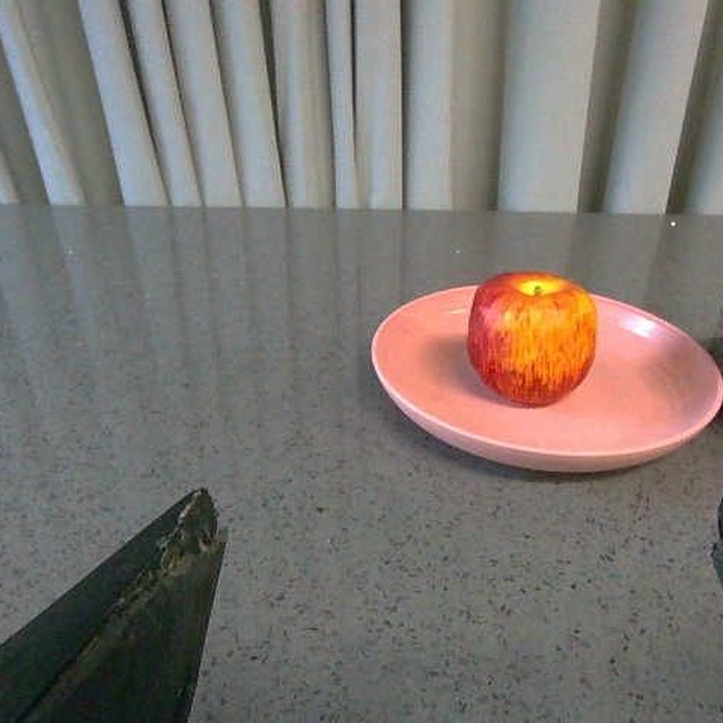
In this image, which is closer: the apple or the plate at [651, 390]?
the apple
Could you tell me how far apart the plate at [651, 390] and the apple at [530, 342] really are?
96 millimetres
I'd like to know the width of the apple.
66 millimetres
